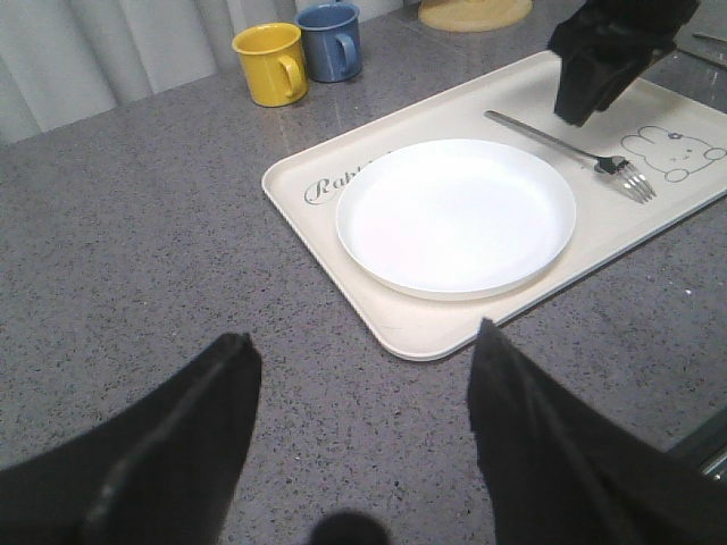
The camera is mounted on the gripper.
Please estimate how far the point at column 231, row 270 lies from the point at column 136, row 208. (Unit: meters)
0.14 meters
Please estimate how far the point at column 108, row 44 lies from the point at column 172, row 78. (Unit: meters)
0.08 meters
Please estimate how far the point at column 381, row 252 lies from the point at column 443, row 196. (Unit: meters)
0.08 meters
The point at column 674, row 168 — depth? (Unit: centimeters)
46 centimeters
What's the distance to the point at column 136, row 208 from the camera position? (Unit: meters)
0.52 meters
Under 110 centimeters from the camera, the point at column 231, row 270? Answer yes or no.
yes
